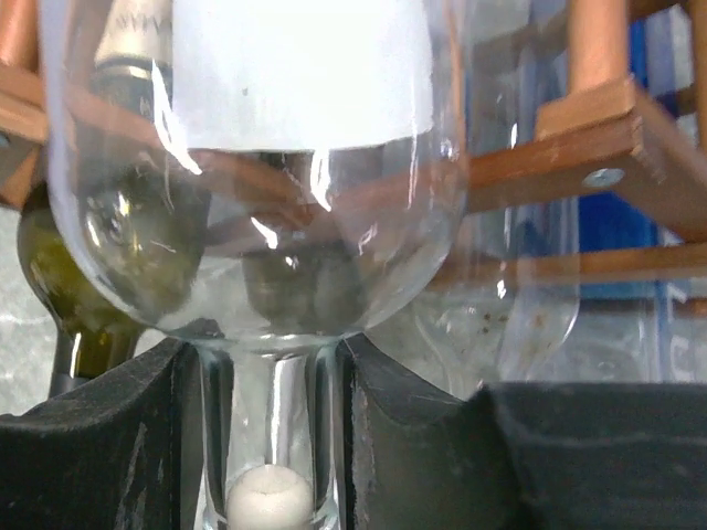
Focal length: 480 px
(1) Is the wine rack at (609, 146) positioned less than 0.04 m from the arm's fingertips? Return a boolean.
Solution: false
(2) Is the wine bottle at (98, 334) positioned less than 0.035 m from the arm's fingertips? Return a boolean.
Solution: false
